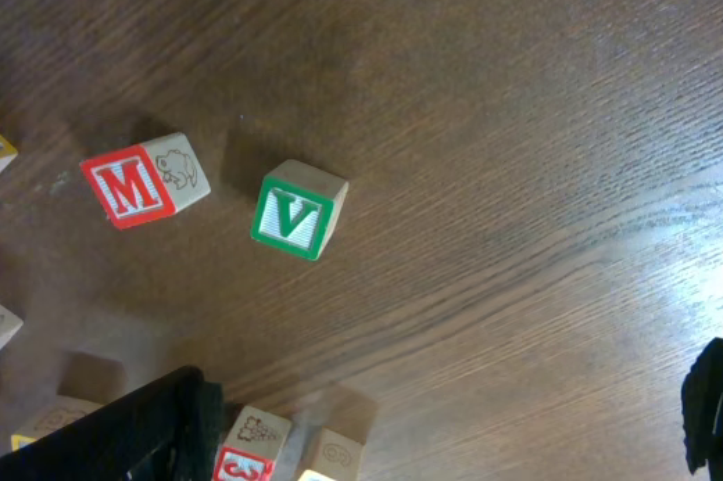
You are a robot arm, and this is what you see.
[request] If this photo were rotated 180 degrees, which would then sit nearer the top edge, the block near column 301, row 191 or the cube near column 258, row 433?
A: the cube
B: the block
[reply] A
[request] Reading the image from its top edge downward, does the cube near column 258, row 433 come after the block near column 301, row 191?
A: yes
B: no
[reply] A
